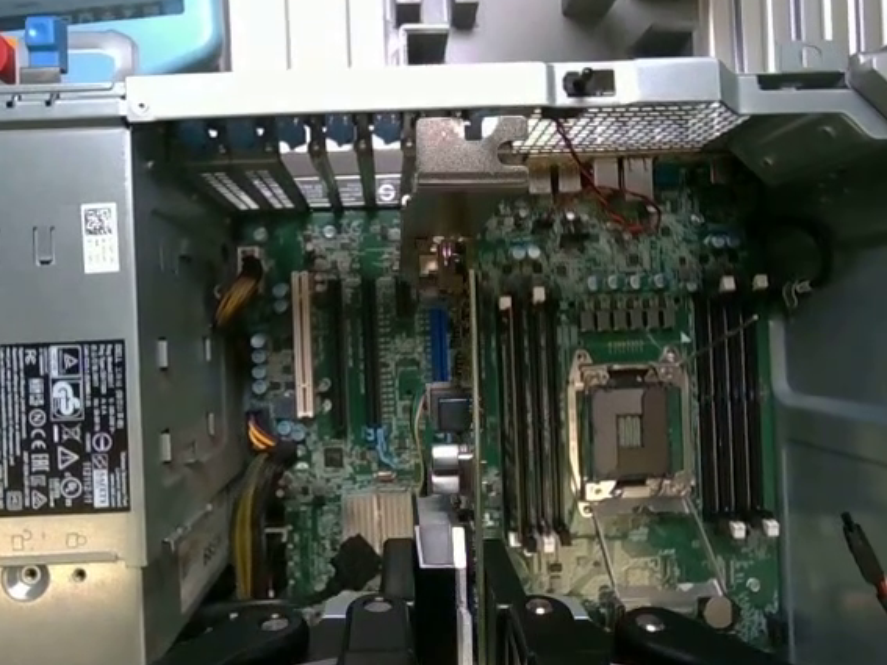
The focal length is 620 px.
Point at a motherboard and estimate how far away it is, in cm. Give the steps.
Pixel: (579, 345)
Opposite edges: (255, 423), (771, 399)
Size in the image = √((771 - 255)² + (423 - 399)²) = 517 px
Physical size ≈ 31.7 cm
Distance from the camera = focal length · physical size / size in the image = 620 · 31.7 / 517 = 38.0 cm
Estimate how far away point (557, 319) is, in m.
0.38
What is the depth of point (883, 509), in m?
0.29
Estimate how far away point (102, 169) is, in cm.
22.7
